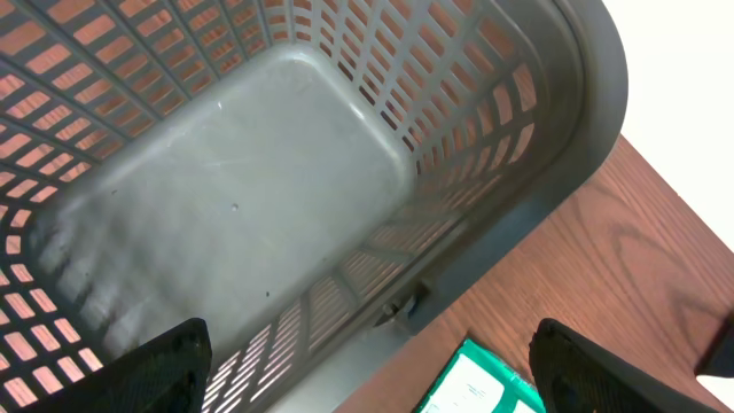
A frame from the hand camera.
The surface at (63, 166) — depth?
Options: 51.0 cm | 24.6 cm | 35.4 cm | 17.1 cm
35.4 cm
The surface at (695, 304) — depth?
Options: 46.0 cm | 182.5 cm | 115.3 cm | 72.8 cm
46.0 cm
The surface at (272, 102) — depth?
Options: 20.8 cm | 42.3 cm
42.3 cm
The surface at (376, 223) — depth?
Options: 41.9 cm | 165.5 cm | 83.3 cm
41.9 cm
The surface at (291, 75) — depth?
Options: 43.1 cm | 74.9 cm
43.1 cm
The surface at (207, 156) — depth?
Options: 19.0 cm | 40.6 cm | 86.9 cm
40.6 cm
